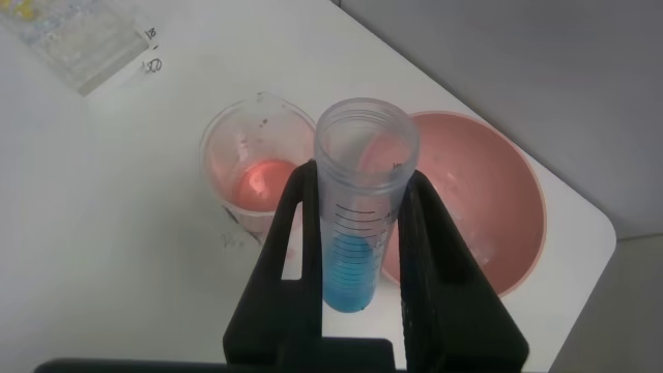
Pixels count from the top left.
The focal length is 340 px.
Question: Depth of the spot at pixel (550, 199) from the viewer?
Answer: Roughly 34.5 cm.

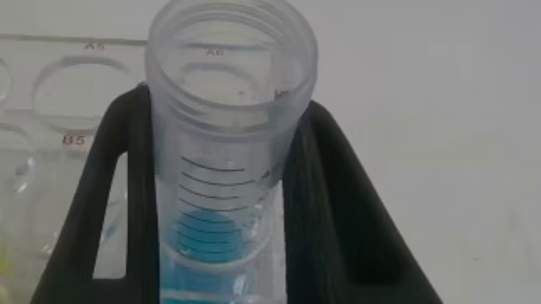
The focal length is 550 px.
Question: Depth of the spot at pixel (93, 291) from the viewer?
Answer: Roughly 7.7 cm.

